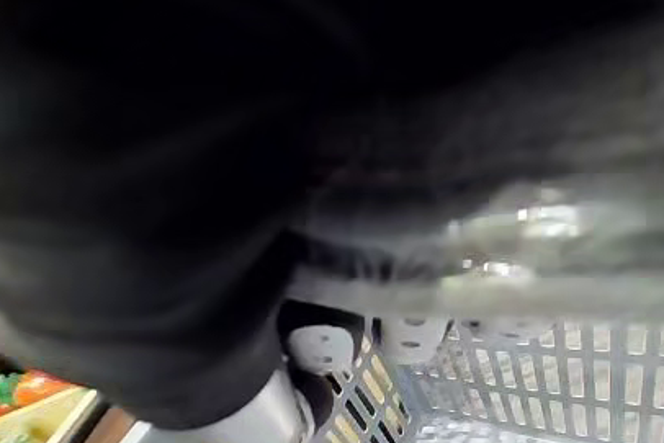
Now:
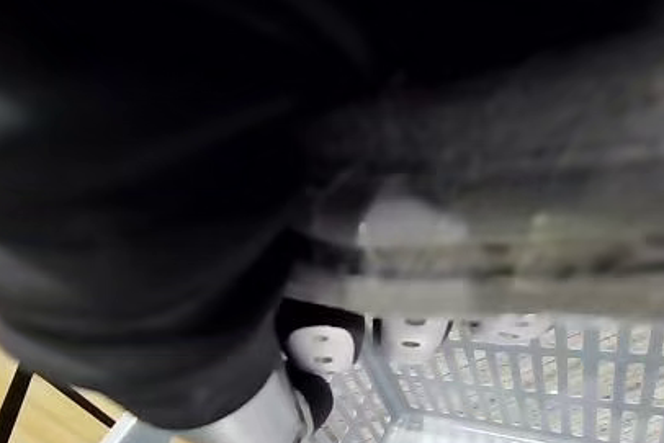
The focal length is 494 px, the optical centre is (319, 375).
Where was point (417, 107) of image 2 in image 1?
on the gripper
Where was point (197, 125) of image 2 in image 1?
on the gripper
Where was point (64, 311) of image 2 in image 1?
on the gripper
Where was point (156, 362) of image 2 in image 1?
on the gripper
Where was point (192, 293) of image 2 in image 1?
on the gripper
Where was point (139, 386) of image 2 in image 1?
on the gripper
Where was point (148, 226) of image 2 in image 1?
on the gripper
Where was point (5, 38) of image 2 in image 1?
on the gripper
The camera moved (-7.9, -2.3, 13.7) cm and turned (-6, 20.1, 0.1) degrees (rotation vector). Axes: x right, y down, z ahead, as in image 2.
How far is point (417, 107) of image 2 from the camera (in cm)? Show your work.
Match in image 1: it moves with the camera, so can't triangulate
Depth ≈ 5.4 cm
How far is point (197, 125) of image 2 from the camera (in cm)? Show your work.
Match in image 1: it moves with the camera, so can't triangulate
Depth ≈ 4.7 cm
